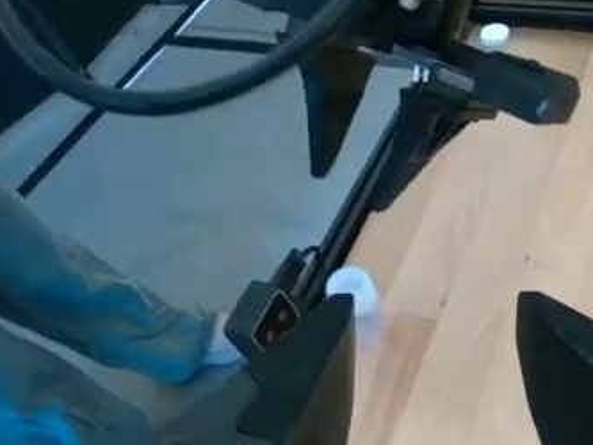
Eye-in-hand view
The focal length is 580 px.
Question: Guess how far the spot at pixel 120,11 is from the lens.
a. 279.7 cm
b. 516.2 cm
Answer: a. 279.7 cm

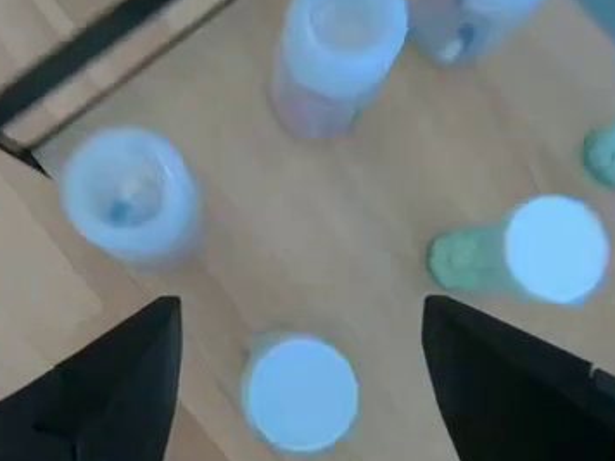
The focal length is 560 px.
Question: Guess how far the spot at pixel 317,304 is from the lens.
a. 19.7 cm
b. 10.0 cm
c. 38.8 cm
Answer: a. 19.7 cm

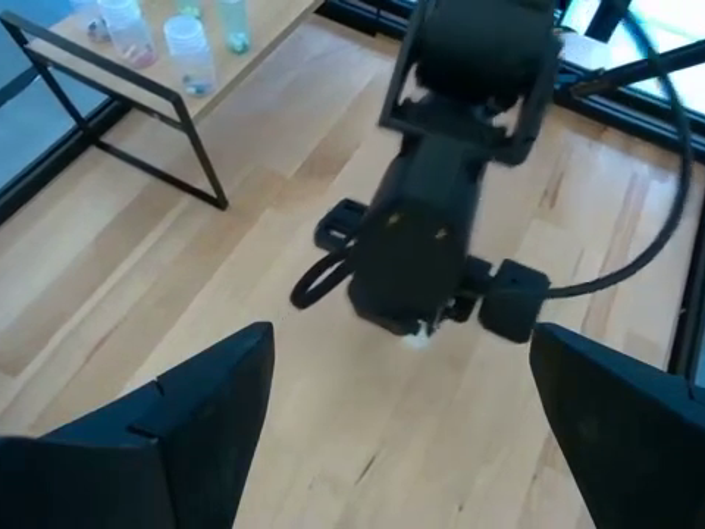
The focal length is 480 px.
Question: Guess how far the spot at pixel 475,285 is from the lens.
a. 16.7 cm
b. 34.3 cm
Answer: b. 34.3 cm

